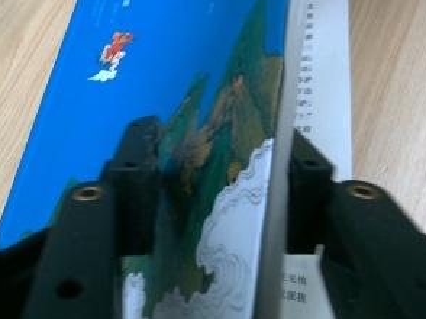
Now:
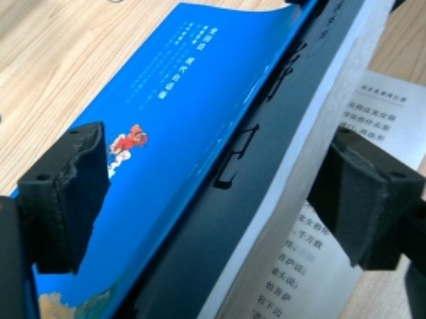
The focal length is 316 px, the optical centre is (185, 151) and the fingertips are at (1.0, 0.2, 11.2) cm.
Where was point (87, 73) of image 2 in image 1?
[52, 39]
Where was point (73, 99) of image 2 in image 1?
[42, 66]
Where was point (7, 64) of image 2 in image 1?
out of view
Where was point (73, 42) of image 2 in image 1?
[31, 13]
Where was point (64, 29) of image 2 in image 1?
[20, 2]
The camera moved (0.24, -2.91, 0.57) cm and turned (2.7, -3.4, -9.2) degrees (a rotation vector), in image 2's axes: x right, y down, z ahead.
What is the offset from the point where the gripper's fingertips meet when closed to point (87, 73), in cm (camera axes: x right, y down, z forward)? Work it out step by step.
Match in image 1: (52, 39)
Lens distortion: small
Without the rotation = (52, 39) rotated by (-2.7, 3.4, 9.2) degrees = (93, 40)
Disparity in y = 40 - 73 = -33 px
Pixels from centre = 40 - 151 = -111 px
Depth = (focal length * move down - pixels from centre * move ahead) / disparity = (316 * (-2.91) - (-111) * 0.57) / (-33) = (-919.56 - (-63.27)) / (-33) = -856.29 / (-33) = 25.9 cm
Right of the camera = (x - centre x) * depth / focal length = (87 - 185) * 25.9 / 316 = -8.0 cm
Down from the camera = (y - centre y) * depth / focal length = (73 - 151) * 25.9 / 316 = -6.4 cm
From the fingertips = (right, down, depth) - fingertips = (-8.0, -6.4, 25.9) - (1.0, 0.2, 11.2) = (-9.0, -6.6, 14.7) cm
Between the fingers? no
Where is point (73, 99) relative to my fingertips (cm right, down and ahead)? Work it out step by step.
Match in image 1: (42, 66)
Lens distortion: small
Without the rotation = (42, 66) rotated by (-2.7, 3.4, 9.2) degrees = (79, 64)
Disparity in y = 64 - 99 = -35 px
Pixels from centre = 64 - 151 = -87 px
Depth = (focal length * move down - pixels from centre * move ahead) / disparity = (316 * (-2.91) - (-87) * 0.57) / (-35) = (-919.56 - (-49.59)) / (-35) = -869.97 / (-35) = 24.9 cm
Right of the camera = (x - centre x) * depth / focal length = (73 - 185) * 24.9 / 316 = -8.8 cm
Down from the camera = (y - centre y) * depth / focal length = (99 - 151) * 24.9 / 316 = -4.1 cm
From the fingertips = (right, down, depth) - fingertips = (-8.8, -4.1, 24.9) - (1.0, 0.2, 11.2) = (-9.8, -4.3, 13.7) cm
Between the fingers? no
